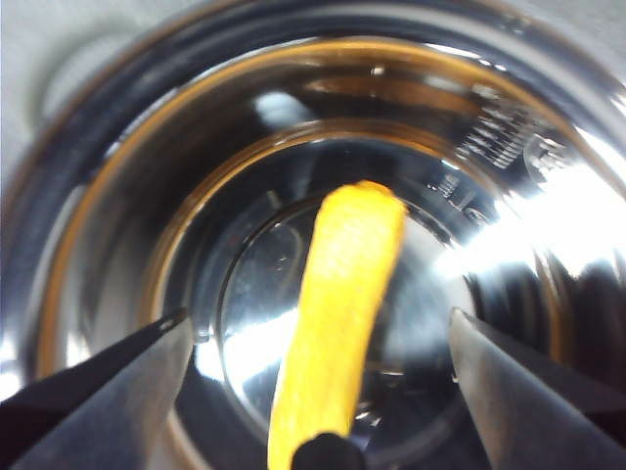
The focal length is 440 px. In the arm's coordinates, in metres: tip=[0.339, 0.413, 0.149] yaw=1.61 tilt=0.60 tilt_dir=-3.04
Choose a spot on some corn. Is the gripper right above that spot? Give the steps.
Corn: pixel (343, 305)
Where the gripper would land: (324, 324)
Gap right in the picture: about 0.008 m
Gap up in the picture: about 0.008 m
Picture right, in the arm's axes = (cos(yaw), sin(yaw)) = (cos(1.61), sin(1.61)) = (-0.039, 0.999)
Picture up, in the arm's axes = (-sin(yaw), cos(yaw)) = (-0.999, -0.039)
Move = gap right * picture right + gap up * picture up = 0.008 * (-0.039, 0.999) + 0.008 * (-0.999, -0.039) = (-0.008, 0.008) m
Goal = tip + move = (0.339, 0.413) + (-0.008, 0.008) = (0.331, 0.421) m
Distance to move = sqrt((-0.008)^2 + 0.008^2) = 0.011 m
Lined up (within 0.02 m)? 0.011 < 0.02, so yes
